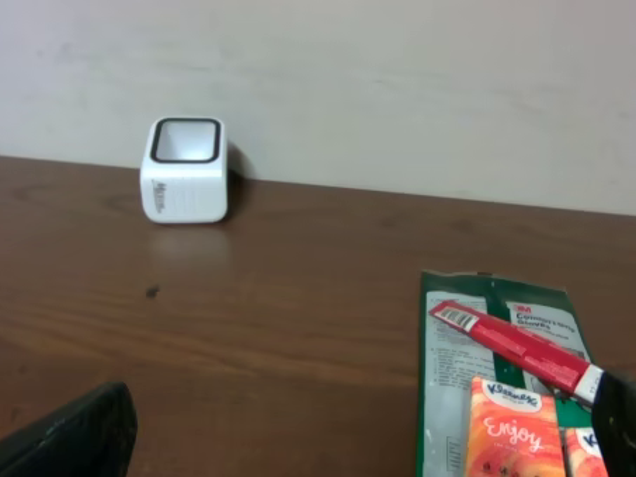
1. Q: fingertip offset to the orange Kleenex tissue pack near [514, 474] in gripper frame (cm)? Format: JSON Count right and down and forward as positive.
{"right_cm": 7.9, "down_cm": 12.3, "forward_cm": 8.7}
